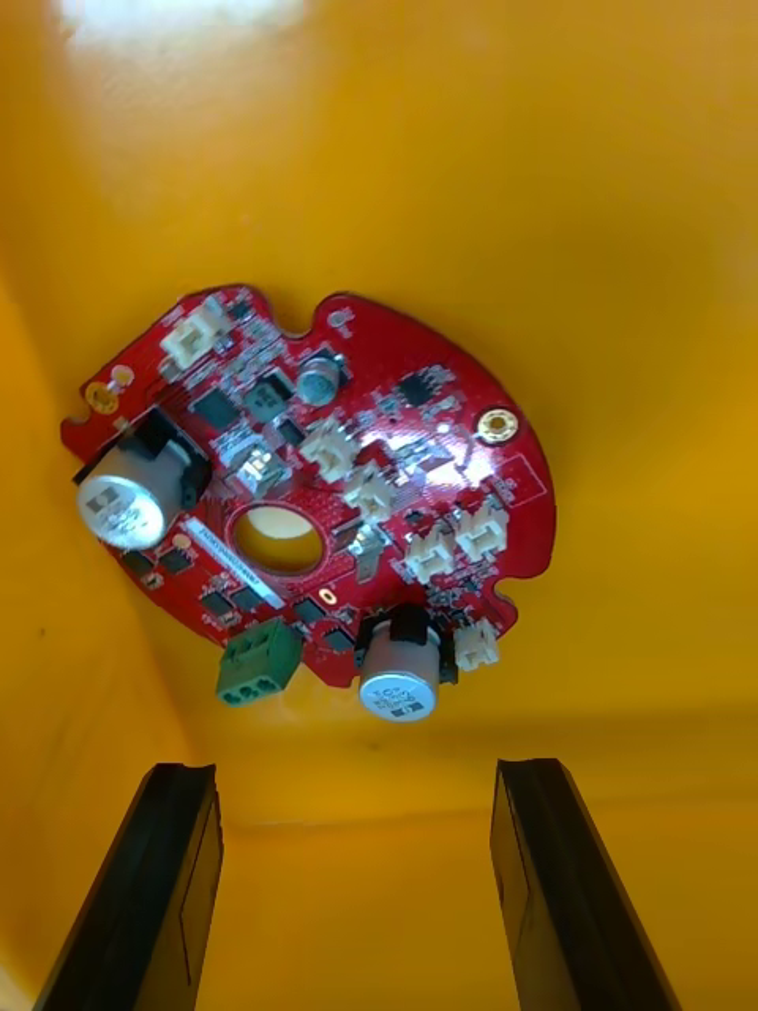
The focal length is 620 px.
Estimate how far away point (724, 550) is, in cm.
13.5
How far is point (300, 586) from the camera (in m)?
0.131
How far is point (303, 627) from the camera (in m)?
0.139
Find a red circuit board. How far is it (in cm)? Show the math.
Pixel: (433, 462)
Edge pixels: (109, 362), (494, 585)
Size in the image = sqrt((494 - 109)**2 + (585 - 362)**2) = 445 px
True size ~ 8.2 cm
Distance = focal length * true size / size in the image = 620 * 8.2 / 445 = 11.4 cm
